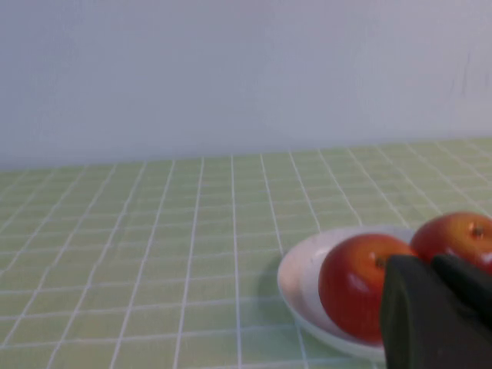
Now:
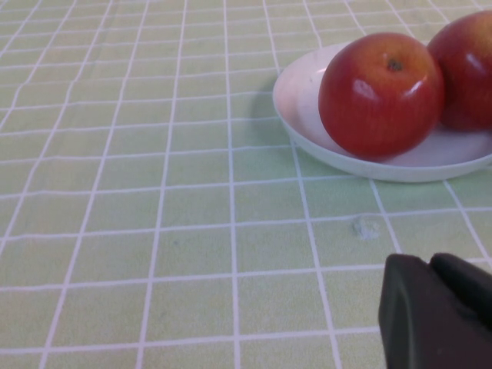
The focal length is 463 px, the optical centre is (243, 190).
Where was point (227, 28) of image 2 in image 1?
[235, 211]
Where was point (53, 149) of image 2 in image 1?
[73, 332]
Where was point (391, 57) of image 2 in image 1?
[378, 255]
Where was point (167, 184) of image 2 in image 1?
[178, 366]
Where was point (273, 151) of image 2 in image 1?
[279, 332]
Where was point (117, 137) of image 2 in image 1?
[133, 319]
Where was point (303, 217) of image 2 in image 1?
out of view
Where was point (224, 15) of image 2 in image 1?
[233, 199]
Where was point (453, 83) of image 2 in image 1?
hidden
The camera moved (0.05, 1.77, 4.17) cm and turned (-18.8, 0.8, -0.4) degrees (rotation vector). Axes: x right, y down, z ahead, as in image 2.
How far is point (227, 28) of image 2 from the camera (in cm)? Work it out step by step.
Same point in image 1: (235, 211)
Lens distortion: small
With the camera's turn undone = (235, 211) rotated by (18.8, -0.8, 0.4) degrees = (228, 55)
Parallax in y = 55 - 28 = 27 px
Pixels from centre = 55 - 190 = -135 px
Depth = (focal length * move down - pixels from centre * move ahead) / parallax = (463 * 1.77 - (-135) * 4.17) / 27 = (819.51 - (-562.95)) / 27 = 1382.46 / 27 = 51.2 cm
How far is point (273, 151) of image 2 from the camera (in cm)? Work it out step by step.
Same point in image 1: (279, 332)
Lens distortion: small
With the camera's turn undone = (279, 332) rotated by (18.8, -0.8, 0.4) degrees = (271, 176)
Parallax in y = 176 - 151 = 25 px
Pixels from centre = 176 - 190 = -14 px
Depth = (focal length * move down - pixels from centre * move ahead) / parallax = (463 * 1.77 - (-14) * 4.17) / 25 = (819.51 - (-58.38)) / 25 = 877.89 / 25 = 35.1 cm
